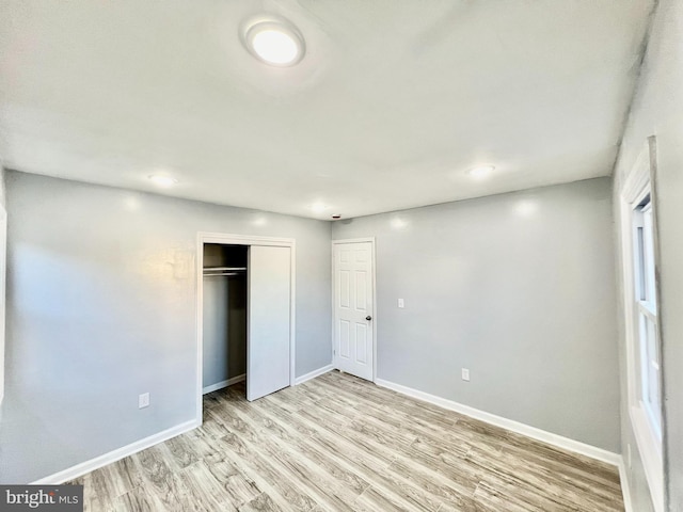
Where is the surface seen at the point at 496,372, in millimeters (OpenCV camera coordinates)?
(1595, 1201, 2836)

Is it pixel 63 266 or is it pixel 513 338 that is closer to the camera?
pixel 63 266

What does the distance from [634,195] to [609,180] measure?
3.86 ft

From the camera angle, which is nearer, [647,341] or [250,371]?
[647,341]

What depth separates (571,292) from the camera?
2426 mm

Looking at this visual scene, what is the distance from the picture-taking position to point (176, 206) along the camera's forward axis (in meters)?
2.80

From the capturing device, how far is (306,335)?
160 inches

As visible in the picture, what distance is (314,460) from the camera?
2.36 m

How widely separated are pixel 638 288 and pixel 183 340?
11.9ft

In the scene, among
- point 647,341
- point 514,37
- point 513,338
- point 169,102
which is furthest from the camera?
point 513,338

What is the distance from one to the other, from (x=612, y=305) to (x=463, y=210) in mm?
1493

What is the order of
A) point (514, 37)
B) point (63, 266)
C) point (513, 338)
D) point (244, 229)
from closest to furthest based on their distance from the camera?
point (514, 37) → point (63, 266) → point (513, 338) → point (244, 229)

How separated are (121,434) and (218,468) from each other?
0.96 meters

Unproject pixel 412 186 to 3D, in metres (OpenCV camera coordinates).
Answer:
(0.65, -0.64, 2.52)

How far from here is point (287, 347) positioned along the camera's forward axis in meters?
3.83

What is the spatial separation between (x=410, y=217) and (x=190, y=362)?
9.87 feet

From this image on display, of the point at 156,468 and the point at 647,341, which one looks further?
the point at 156,468

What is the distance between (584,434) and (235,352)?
4.00 metres

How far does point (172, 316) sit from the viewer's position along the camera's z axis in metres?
2.76

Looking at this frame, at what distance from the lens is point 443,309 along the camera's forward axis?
3223 mm

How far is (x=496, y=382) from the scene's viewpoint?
112 inches

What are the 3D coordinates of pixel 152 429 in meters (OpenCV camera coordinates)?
(-1.79, 1.63, 2.60)

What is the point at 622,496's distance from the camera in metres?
1.94
